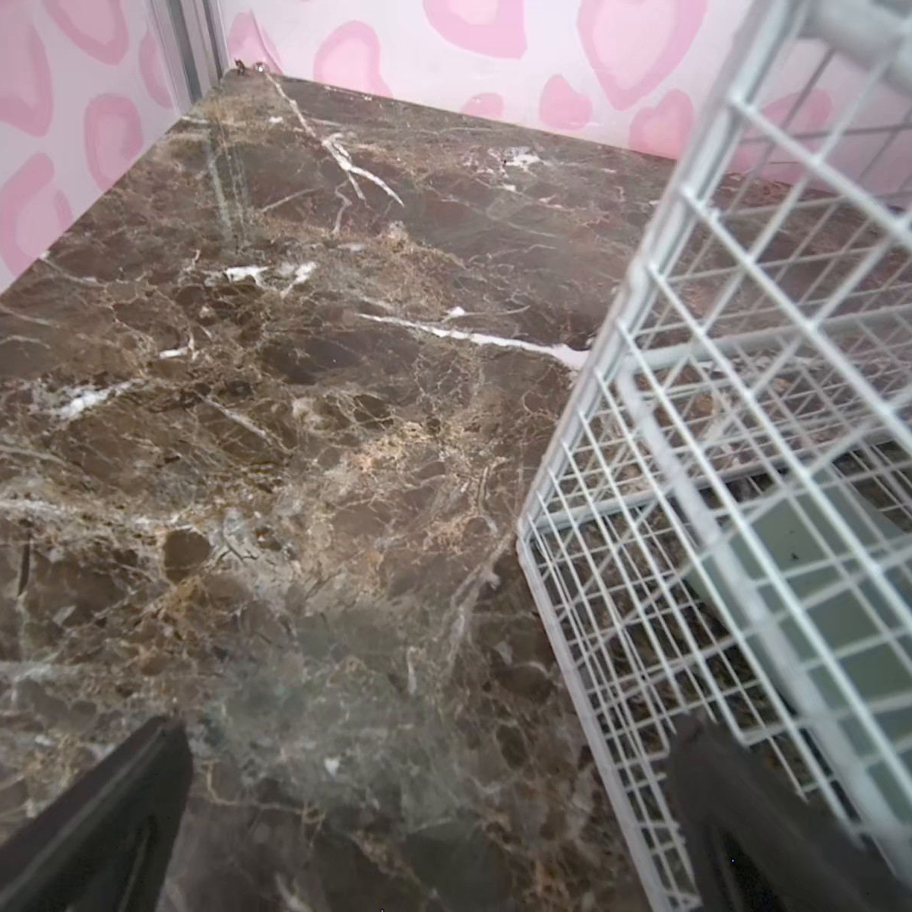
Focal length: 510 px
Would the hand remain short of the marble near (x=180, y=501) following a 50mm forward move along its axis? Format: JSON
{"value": true}

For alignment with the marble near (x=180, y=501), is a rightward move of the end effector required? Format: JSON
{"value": false}

